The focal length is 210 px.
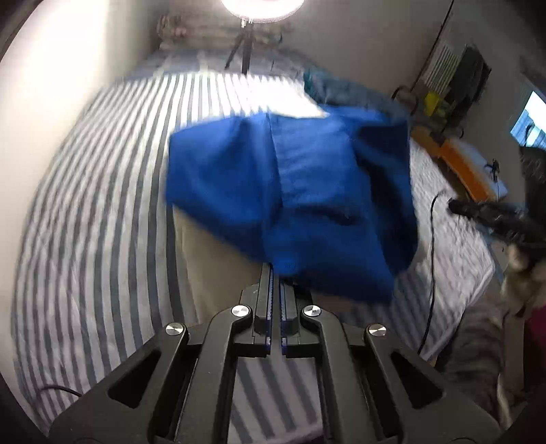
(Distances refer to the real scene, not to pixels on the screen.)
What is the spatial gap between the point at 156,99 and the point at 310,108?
36.5 cm

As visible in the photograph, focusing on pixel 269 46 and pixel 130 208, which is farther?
pixel 269 46

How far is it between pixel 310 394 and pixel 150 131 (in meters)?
0.419

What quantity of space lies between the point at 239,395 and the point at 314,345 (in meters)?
0.143

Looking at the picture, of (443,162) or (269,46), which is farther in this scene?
(443,162)

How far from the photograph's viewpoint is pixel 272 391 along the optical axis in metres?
0.149

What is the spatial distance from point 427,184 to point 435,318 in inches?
13.04

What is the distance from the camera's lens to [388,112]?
461 mm

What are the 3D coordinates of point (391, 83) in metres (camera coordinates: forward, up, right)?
(1.559, 1.417, 1.217)

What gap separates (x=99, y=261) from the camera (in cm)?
16.0

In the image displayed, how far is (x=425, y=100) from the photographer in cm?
160.3

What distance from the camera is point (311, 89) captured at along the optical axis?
0.489 metres

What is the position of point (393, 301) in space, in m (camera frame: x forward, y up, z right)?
(0.220, -0.101, 0.152)

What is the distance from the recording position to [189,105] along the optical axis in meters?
0.354

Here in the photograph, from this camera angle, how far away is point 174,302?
0.168 meters

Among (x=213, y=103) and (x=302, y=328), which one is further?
(x=213, y=103)

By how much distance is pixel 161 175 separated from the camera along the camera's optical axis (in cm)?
24.0
